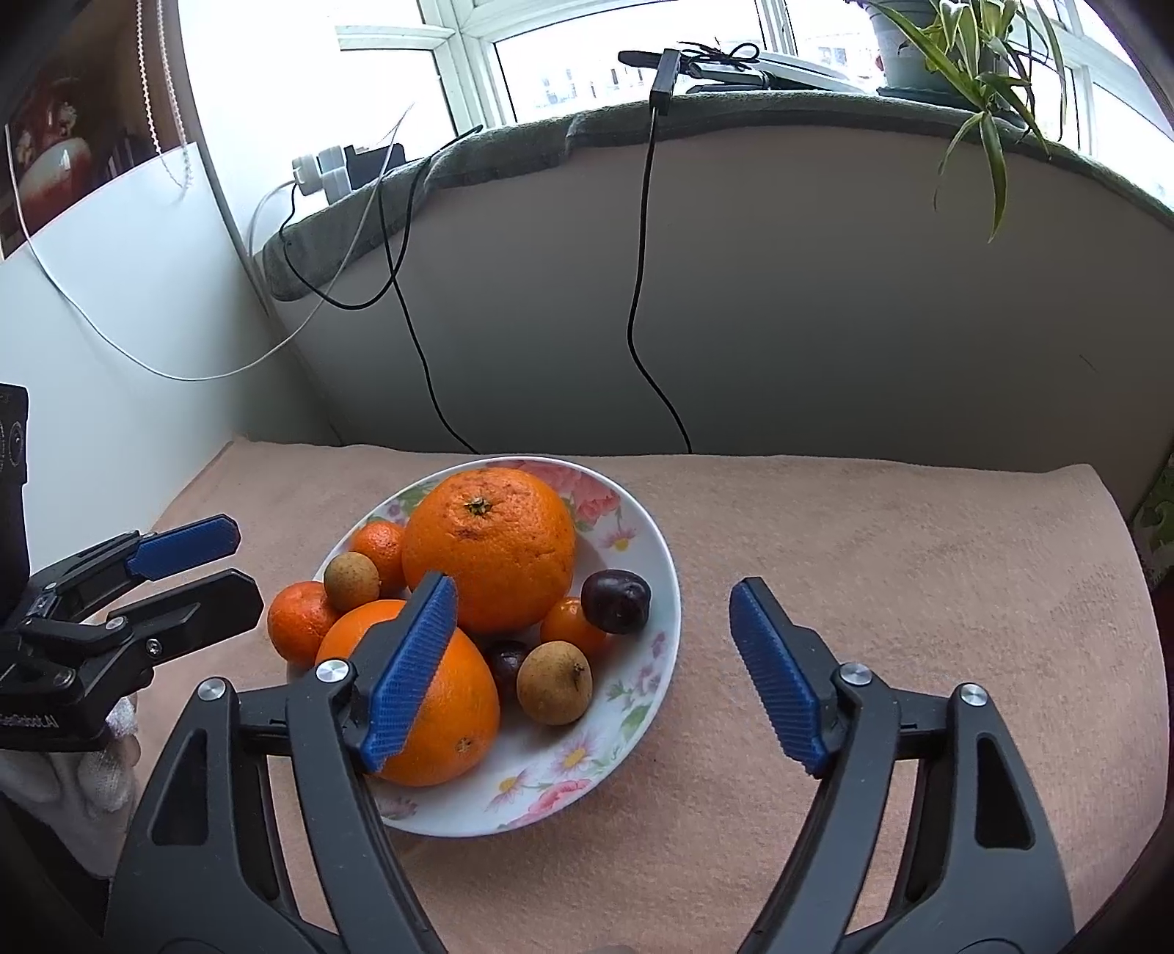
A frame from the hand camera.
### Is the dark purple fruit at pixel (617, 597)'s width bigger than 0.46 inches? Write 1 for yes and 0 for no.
1

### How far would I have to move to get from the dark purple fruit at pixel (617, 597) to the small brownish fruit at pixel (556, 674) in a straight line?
about 1.3 inches

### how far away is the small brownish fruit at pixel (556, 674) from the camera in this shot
about 5.4 inches

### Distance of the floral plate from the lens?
about 4.9 inches

